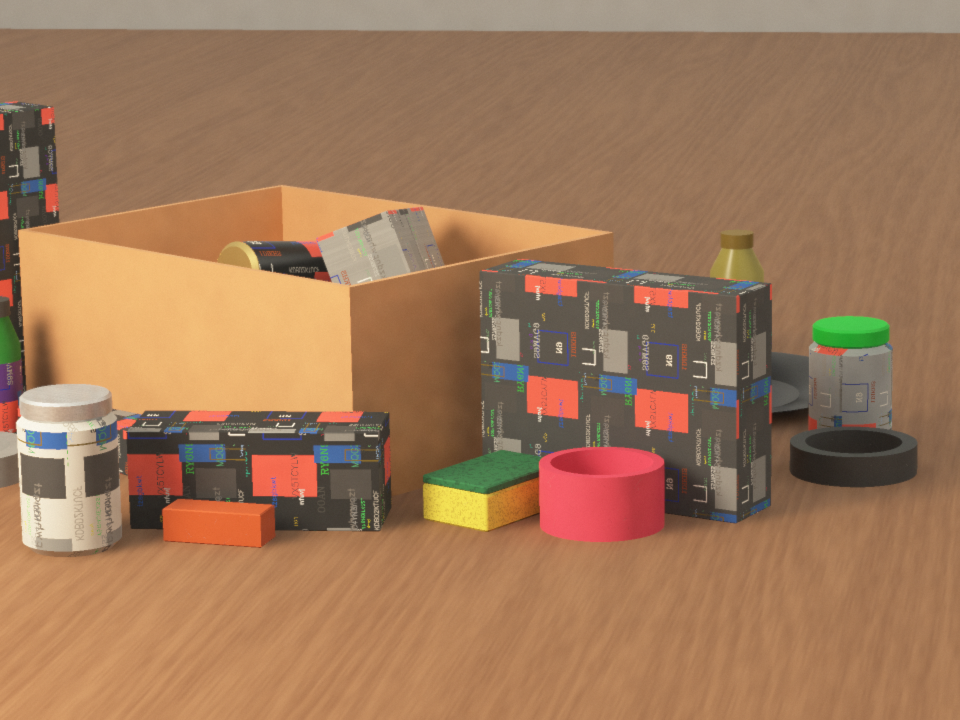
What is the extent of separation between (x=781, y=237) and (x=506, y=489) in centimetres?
123.2

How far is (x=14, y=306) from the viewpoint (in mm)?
2534

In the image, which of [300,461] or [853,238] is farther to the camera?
[853,238]

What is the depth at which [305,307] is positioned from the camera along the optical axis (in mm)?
2287

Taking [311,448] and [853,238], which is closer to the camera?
[311,448]

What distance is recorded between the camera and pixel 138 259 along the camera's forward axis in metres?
2.42

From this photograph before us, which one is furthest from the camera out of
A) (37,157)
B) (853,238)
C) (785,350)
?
(853,238)

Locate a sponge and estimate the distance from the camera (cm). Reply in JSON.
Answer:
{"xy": [484, 491], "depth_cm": 220.1}

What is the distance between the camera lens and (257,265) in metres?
2.47

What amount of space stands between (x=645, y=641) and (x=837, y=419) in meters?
0.53

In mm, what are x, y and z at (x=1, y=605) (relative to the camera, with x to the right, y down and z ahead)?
(-326, 168, 2050)

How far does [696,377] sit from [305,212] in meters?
0.60

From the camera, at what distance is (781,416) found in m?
2.55

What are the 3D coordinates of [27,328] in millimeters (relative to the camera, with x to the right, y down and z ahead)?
(-382, -27, 2534)

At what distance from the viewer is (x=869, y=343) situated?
241.7cm

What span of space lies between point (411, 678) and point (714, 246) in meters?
1.52

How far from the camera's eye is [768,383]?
2242 mm

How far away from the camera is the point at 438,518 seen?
7.330 ft
